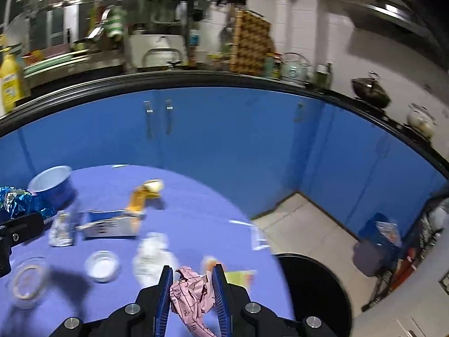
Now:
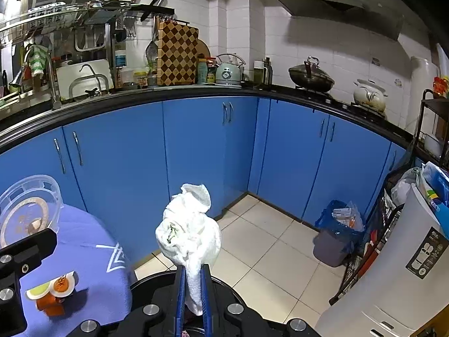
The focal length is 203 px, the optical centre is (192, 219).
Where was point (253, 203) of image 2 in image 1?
[302, 203]
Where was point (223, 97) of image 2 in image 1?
[297, 96]
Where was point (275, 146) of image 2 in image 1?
[332, 152]
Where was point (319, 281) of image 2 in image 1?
[354, 287]
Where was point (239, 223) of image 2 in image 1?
[290, 220]
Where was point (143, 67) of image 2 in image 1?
[216, 51]
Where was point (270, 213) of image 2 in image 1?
[317, 215]
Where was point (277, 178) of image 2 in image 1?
[329, 182]
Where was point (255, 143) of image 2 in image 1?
[314, 145]
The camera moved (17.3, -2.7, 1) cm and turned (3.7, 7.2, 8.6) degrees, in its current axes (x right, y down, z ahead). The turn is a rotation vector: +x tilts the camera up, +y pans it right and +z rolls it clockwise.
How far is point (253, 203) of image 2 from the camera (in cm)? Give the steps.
In image 1: (302, 203)
Lens distortion: too large to triangulate
Depth by eye ≈ 143.1 cm
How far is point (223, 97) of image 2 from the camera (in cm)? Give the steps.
In image 1: (297, 96)
Lens distortion: too large to triangulate
Depth by eye ≈ 83.0 cm
